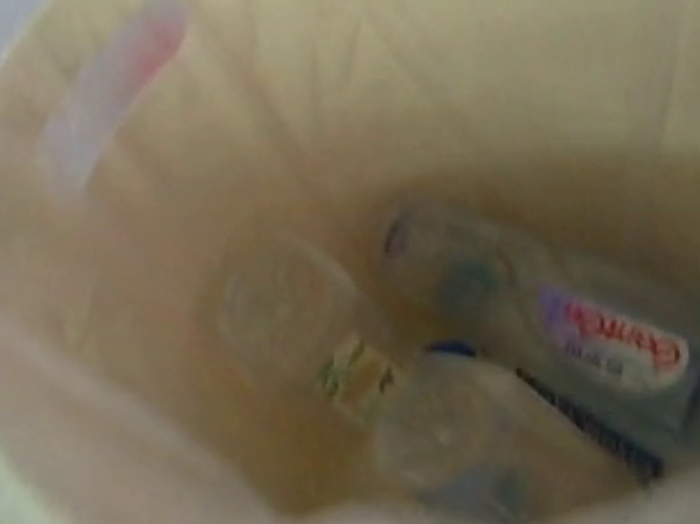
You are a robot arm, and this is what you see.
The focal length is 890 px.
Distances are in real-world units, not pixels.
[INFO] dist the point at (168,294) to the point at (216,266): 3.5 centimetres
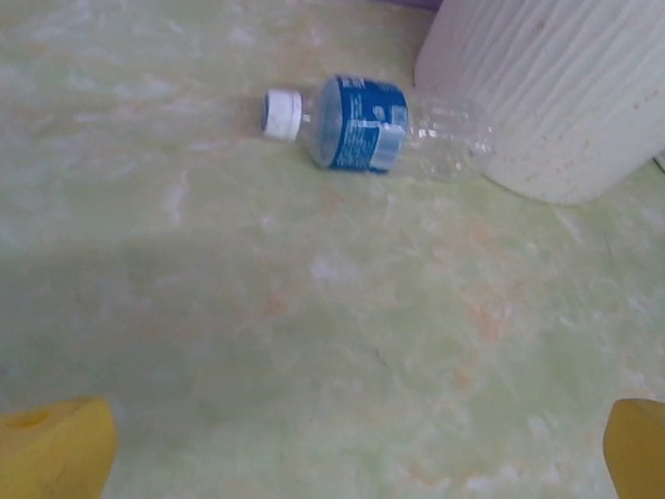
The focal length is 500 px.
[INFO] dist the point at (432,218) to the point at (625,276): 17.8 centimetres
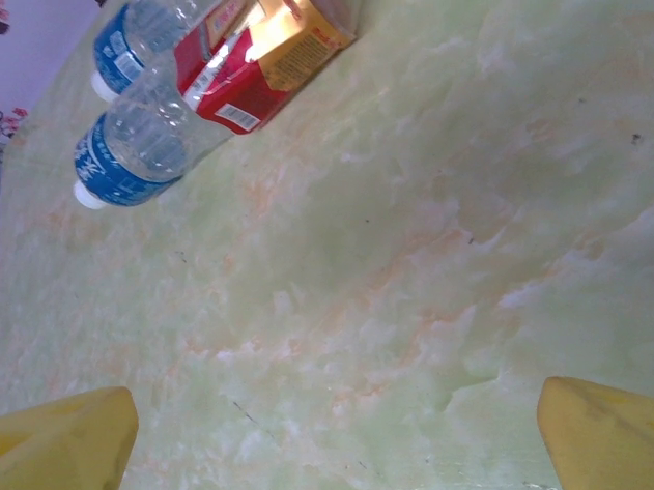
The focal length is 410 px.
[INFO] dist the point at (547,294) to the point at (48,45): 68.6 centimetres
